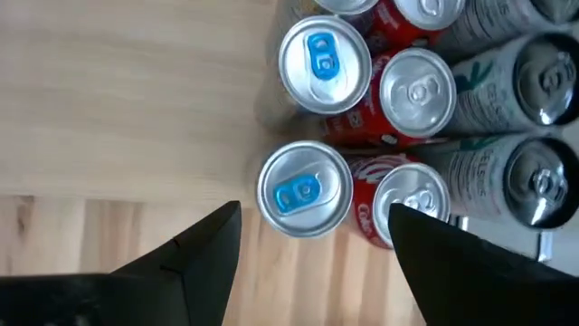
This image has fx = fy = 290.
- How far ahead of the fingertips is the red Coke can located at (401, 114), measured along the gripper's pointing direction? Answer in centimeters. Reply in plain English.
- Measured along the approach axis, the fingertips are short of the red Coke can located at (401, 114) by 8.2 cm.
- How far forward is the blue pull-tab located at (324, 59), measured from the fingertips along where the gripper points? Answer in centimeters. Reply in plain English.
- Depth-wise, along the approach, the blue pull-tab located at (324, 59) lies in front of the fingers by 6.9 cm.
- Relative to the hand, does the red Coke can located at (401, 114) fall on the left or right? Reply in plain English.
- To reach the red Coke can located at (401, 114), the hand has to go right.
- From the jaws, how far left or right is the blue pull-tab located at (324, 59)? Answer in centimeters. Reply in plain English.
- The left/right displacement of the blue pull-tab located at (324, 59) relative to the tool tip is 0.5 cm right.
